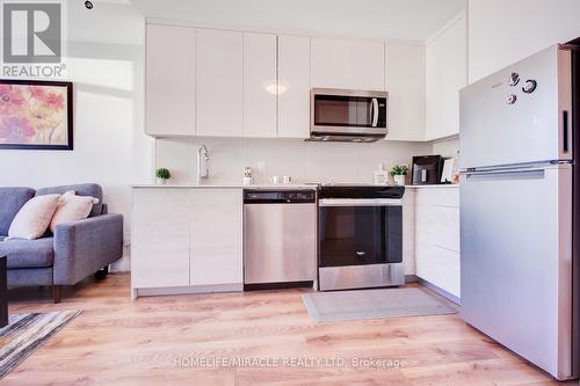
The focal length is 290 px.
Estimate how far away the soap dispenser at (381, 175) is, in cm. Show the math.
Edges: (381, 163), (381, 185)
Real span ≈ 22.7 cm
Apparent span = 185 - 163 = 22 px
Depth = focal length × real span / apparent span = 290 × 22.7 / 22 = 299.2 cm
